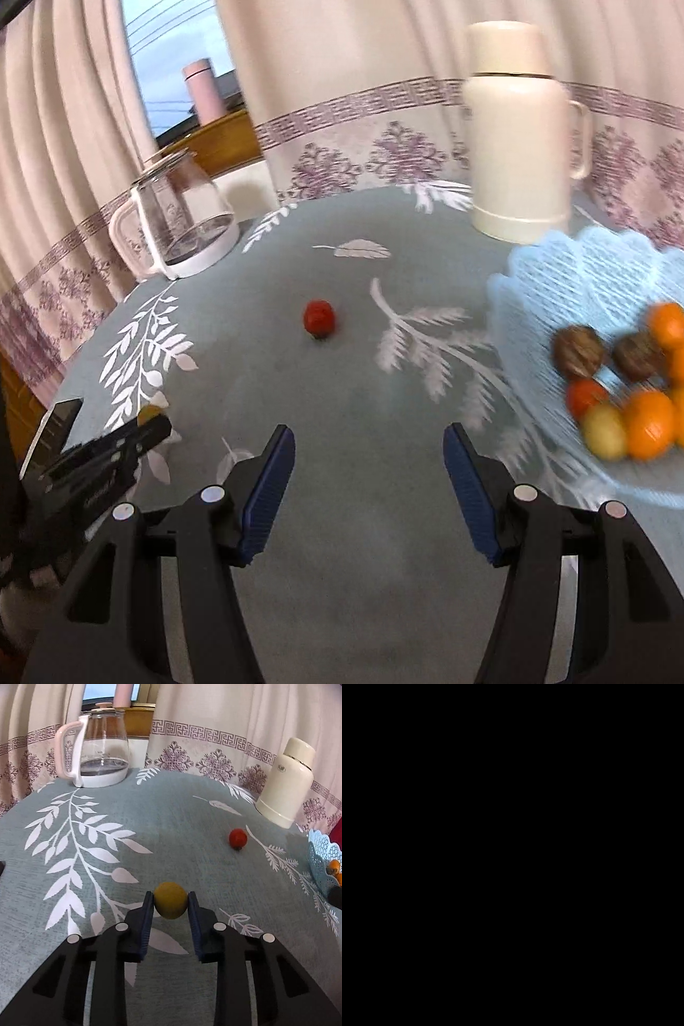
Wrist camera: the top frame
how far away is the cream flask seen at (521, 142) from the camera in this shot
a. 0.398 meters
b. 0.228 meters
b
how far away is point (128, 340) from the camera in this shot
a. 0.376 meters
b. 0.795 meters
a
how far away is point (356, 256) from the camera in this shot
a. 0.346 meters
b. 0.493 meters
a
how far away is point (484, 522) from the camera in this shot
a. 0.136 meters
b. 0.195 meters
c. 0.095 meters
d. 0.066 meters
d
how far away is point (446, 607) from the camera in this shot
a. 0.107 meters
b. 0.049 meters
a
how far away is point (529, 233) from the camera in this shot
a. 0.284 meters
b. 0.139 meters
a
